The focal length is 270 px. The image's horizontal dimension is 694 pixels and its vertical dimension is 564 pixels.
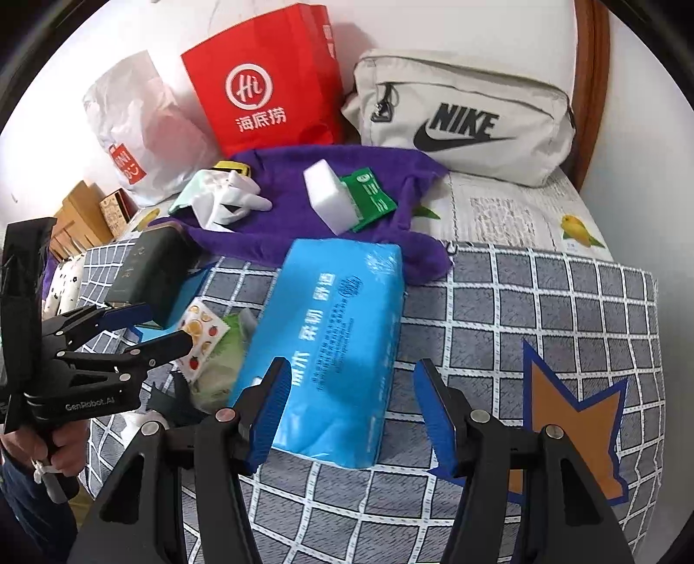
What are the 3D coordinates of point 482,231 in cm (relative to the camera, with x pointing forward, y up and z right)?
(26.9, 7.2, 14.7)

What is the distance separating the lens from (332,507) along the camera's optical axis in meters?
0.14

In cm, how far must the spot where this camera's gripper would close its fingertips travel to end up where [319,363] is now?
2.7

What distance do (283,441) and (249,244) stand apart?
0.657ft

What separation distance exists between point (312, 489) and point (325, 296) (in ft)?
0.45

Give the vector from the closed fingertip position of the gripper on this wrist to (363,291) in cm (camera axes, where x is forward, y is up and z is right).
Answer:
(4.1, 3.9, 0.6)

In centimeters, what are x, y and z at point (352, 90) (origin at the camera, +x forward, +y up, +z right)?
(37.0, 36.1, 0.0)

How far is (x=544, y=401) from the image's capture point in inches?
6.28

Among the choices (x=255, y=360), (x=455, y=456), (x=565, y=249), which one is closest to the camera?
(x=455, y=456)

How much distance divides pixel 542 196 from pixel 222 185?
1.492 ft

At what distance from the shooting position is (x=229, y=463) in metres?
0.06

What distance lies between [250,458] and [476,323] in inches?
7.70

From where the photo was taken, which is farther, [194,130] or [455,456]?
[194,130]

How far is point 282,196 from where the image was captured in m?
0.34

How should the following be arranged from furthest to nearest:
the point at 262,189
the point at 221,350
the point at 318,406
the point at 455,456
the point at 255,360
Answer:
the point at 262,189, the point at 221,350, the point at 255,360, the point at 318,406, the point at 455,456

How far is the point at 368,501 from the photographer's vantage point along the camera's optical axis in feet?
0.45

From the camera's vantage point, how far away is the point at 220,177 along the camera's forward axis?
1.067 ft

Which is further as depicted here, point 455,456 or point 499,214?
point 499,214

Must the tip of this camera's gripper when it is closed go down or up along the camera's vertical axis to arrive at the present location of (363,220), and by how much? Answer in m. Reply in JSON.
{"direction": "up", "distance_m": 0.117}

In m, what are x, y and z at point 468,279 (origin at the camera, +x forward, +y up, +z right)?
(0.225, 0.014, 0.104)

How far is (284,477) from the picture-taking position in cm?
15.7

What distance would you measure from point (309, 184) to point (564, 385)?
1.027ft

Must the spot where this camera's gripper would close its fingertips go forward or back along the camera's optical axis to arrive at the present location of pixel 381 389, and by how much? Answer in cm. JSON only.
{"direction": "forward", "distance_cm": 2.1}

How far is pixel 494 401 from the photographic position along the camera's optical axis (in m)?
0.17

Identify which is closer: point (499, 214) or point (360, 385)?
point (360, 385)

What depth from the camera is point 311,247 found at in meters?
0.20

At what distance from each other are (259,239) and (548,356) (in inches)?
11.35
